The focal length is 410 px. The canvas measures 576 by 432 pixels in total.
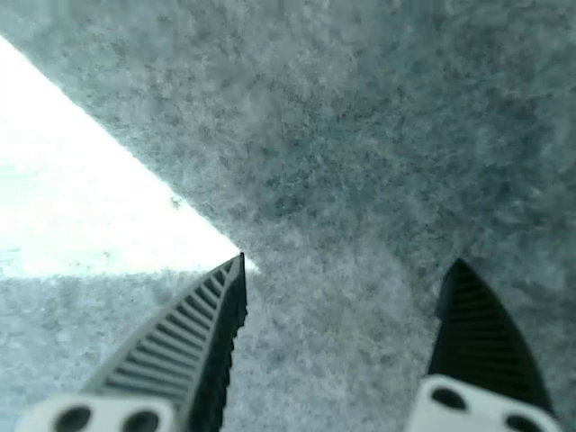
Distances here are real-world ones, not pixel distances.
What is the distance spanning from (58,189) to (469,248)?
0.467 ft

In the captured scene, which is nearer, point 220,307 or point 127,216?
point 220,307

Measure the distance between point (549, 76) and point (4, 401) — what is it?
0.755ft

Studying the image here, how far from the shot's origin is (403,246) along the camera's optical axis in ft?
0.454

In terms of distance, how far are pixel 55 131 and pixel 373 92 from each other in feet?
0.348

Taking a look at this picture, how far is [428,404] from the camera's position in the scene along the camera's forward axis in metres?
0.071

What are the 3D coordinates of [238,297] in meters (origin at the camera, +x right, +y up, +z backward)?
(-0.014, -0.023, -0.117)

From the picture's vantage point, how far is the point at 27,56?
0.133 m

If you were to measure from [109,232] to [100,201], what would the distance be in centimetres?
1.1

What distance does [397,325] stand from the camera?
14.6 centimetres

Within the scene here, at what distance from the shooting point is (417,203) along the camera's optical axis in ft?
0.443

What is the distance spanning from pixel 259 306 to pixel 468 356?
7.8cm

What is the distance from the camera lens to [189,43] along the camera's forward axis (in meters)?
0.128

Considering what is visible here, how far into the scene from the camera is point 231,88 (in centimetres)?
13.0

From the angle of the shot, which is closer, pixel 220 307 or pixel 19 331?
pixel 220 307

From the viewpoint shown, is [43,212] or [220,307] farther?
[43,212]

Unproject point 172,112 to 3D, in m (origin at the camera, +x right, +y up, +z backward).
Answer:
(-0.038, 0.035, -0.133)

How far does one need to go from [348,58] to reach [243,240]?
0.068 metres

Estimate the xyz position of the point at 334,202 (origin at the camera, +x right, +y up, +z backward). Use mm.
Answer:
(16, 5, -136)

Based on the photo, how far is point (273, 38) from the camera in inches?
4.98

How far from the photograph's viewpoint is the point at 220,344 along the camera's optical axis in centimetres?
9.8
